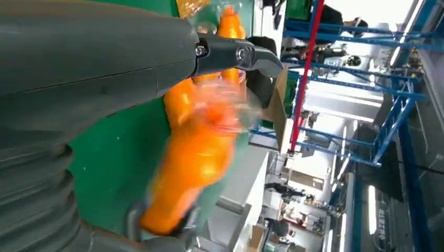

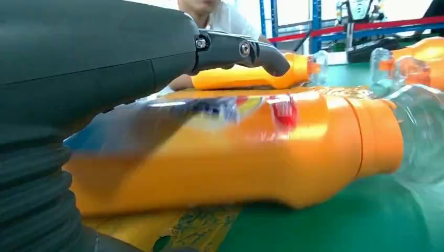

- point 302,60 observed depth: 43.4 cm
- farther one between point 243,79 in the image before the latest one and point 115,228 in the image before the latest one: point 243,79 in the image before the latest one
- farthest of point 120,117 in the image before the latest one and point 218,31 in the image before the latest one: point 218,31 in the image before the latest one
